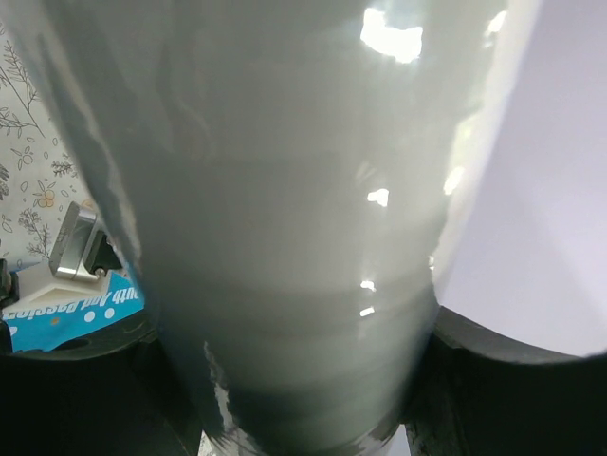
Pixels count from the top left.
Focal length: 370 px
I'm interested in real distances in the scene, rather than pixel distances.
How far off is the point at 81,187 from the point at 8,125? 0.082 m
How far off is the point at 448,213 from the point at 452,334? 0.036 m
How far off is the point at 67,218 from the point at 340,256? 0.204 m
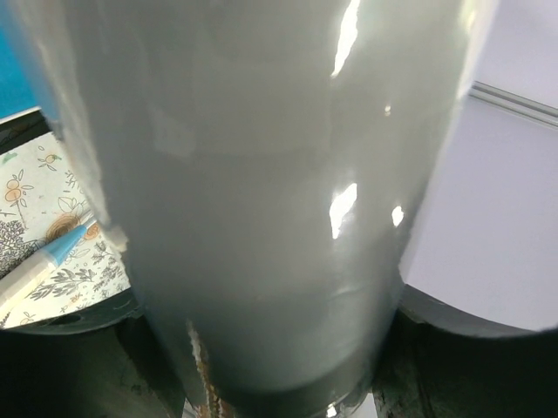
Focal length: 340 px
How far off is the point at 484,250 from the point at 227,319? 0.874 m
How far off is the point at 471,375 from the point at 54,140? 0.344 m
How far off is the point at 58,55 from the point at 151,225? 0.028 m
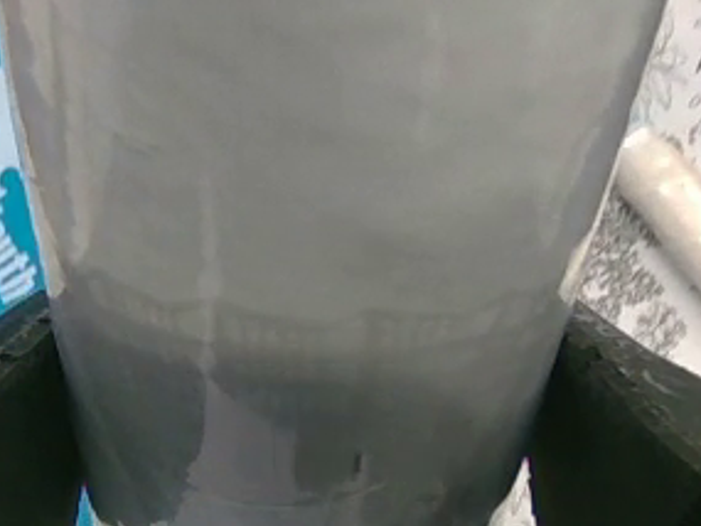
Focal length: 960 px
How far off is the point at 306,261 from the point at 680,389? 0.045 m
How far off is the point at 65,384 from the point at 323,470? 0.041 m
How far off is the point at 694,507 from the point at 198,266? 0.045 m
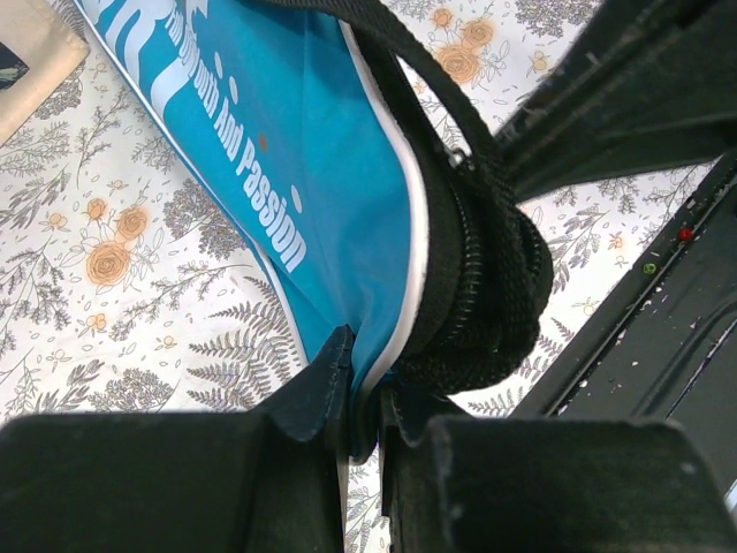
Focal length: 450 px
How far off is the point at 90,265 from the point at 81,67? 0.213 m
How far off is the point at 199,404 from the point at 593,171? 0.332 m
How far off is the point at 71,429 from the point at 150,168? 0.437 m
